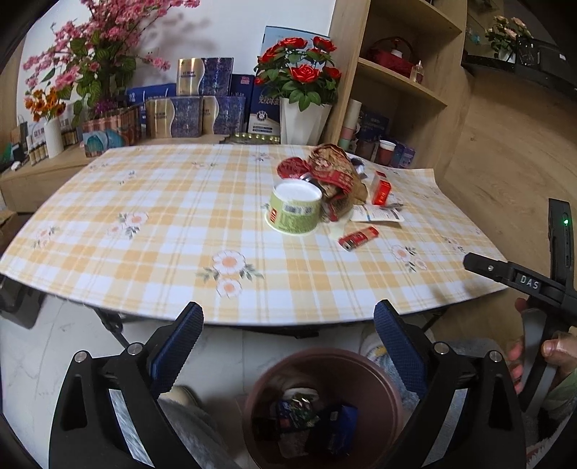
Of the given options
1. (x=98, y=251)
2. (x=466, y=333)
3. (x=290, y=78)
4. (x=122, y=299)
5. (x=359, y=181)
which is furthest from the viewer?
(x=466, y=333)

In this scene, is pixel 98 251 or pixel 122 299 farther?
pixel 98 251

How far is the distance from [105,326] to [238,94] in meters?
0.894

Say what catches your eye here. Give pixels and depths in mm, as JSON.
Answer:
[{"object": "wooden shelf", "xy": [396, 83], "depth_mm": 619}, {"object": "red stick pack", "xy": [358, 237], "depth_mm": 330}, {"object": "green paper cup", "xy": [295, 211], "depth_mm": 303}, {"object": "checked tablecloth", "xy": [162, 224], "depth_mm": 289}, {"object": "flat white packet", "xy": [377, 213], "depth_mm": 392}, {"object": "brown bin", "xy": [324, 407], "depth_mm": 417}]

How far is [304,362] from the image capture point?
0.344 meters

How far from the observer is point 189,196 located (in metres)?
0.356

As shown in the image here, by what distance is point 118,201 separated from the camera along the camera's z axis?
12.31 inches

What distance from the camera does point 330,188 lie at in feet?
1.038

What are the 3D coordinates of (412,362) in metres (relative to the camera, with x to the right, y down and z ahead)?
(0.048, 0.047, 0.066)

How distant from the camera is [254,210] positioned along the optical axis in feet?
1.158

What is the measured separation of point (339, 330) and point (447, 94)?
1015mm

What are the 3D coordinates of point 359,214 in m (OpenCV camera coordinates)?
(0.133, -0.047, 0.392)

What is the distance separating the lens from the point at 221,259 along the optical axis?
0.855 feet

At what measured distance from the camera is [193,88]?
65.0 cm

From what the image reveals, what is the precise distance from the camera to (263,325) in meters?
0.205

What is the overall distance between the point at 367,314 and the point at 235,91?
90.0 cm

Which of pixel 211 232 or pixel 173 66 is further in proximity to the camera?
pixel 173 66

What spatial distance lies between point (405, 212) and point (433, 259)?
0.159 m
